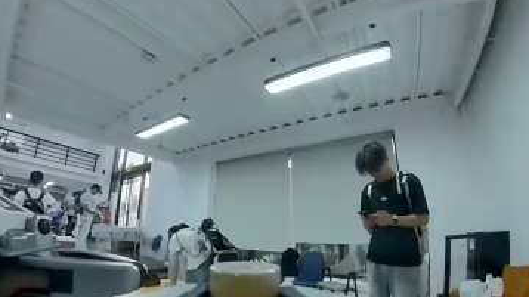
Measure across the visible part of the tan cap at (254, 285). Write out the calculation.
Actual span ≈ 3.3 cm
Edges: (210, 285), (280, 285)
Apparent span = 280 - 210 = 70 px
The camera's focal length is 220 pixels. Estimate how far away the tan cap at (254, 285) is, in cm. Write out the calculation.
Depth = focal length · actual span / apparent span = 220 · 3.3 / 70 = 10.4 cm
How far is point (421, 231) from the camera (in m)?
1.39
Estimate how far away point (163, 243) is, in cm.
522.3
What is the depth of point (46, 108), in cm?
323.2
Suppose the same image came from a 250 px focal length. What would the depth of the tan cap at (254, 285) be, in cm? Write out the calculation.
Depth = focal length · actual span / apparent span = 250 · 3.3 / 70 = 11.8 cm
